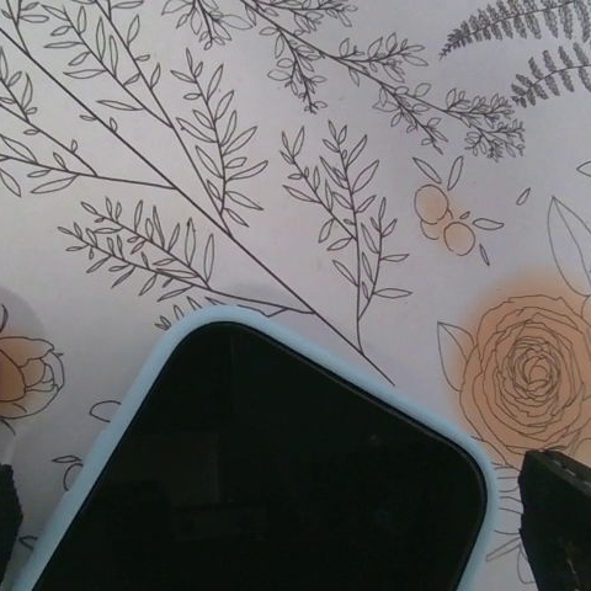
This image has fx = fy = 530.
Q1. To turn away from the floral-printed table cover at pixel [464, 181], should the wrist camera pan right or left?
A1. left

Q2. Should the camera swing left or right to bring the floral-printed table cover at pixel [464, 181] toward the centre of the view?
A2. right

